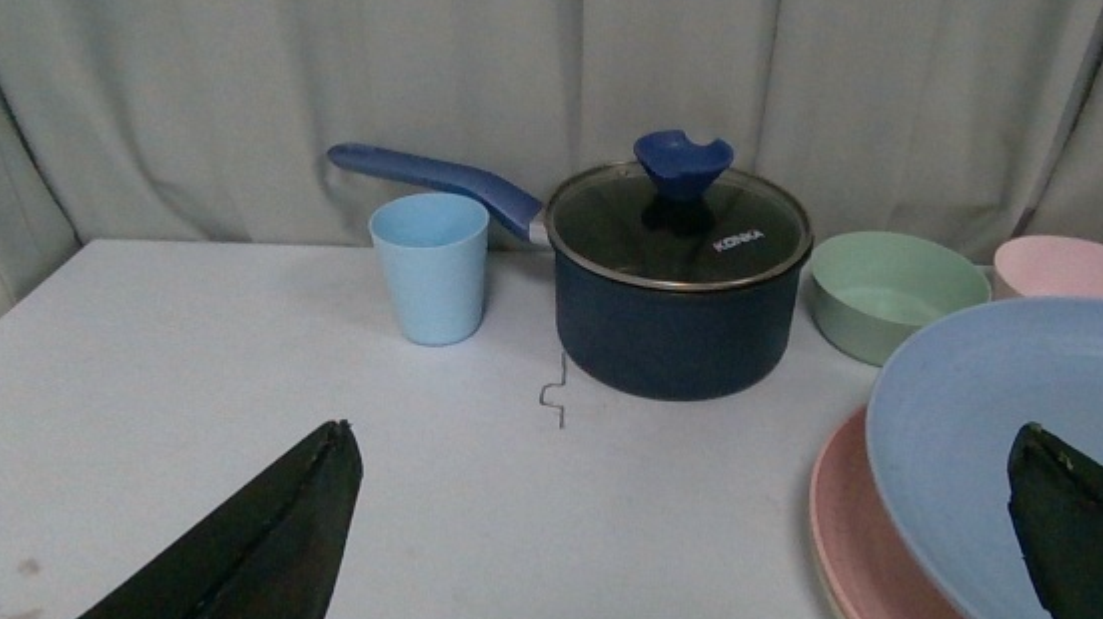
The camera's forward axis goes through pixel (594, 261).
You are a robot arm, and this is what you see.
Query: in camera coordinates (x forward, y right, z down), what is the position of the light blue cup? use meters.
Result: (0.520, -0.106, 0.028)
